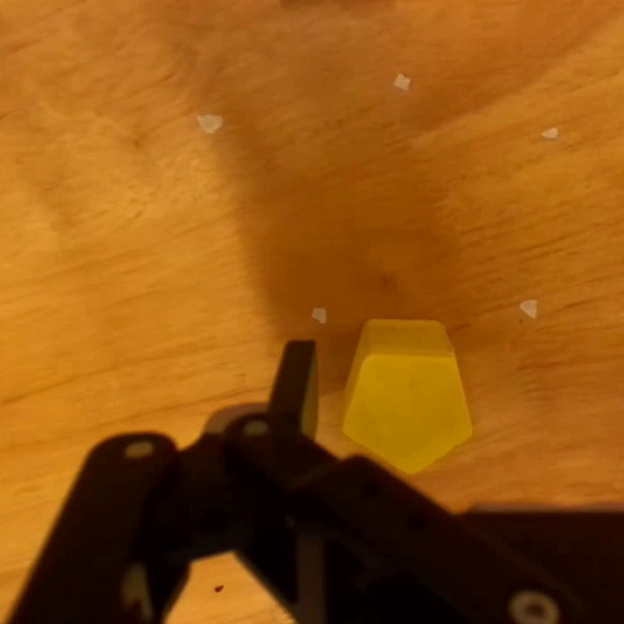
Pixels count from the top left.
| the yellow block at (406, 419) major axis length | 0.05 m |
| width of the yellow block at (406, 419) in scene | 0.04 m |
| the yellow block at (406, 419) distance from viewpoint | 0.20 m |
